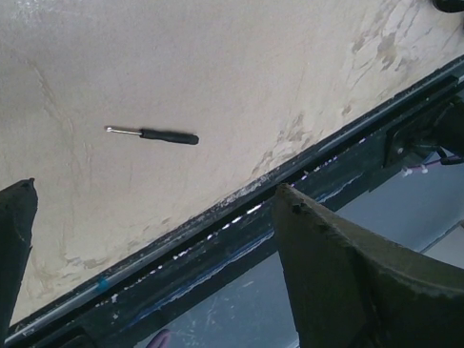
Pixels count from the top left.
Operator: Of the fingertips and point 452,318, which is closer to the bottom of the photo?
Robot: Point 452,318.
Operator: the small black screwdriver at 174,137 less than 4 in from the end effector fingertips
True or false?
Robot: False.
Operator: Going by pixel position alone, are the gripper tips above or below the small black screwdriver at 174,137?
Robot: Below.
